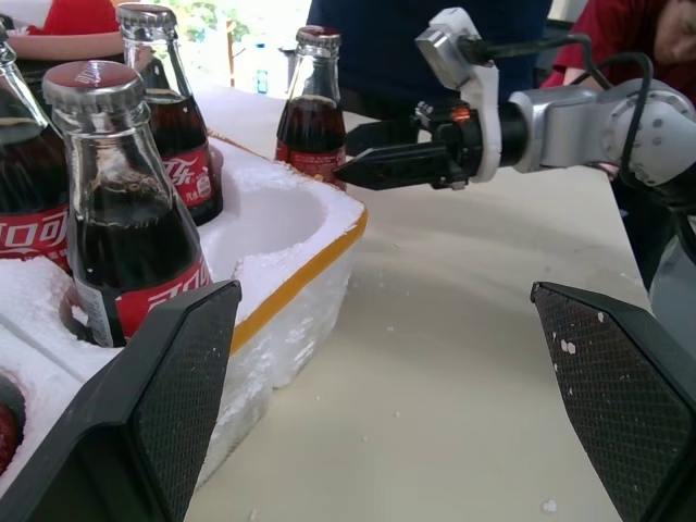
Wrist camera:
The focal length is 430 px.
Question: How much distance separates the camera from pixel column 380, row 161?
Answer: It's roughly 29.0cm from the lens.

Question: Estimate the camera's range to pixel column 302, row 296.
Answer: 21.9cm.

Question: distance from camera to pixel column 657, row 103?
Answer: 28.4cm from the camera.

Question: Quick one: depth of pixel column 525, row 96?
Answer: It's about 31.0cm away.

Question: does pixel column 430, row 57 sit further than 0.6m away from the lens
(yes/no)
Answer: No.

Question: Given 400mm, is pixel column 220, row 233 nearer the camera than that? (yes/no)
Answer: Yes.

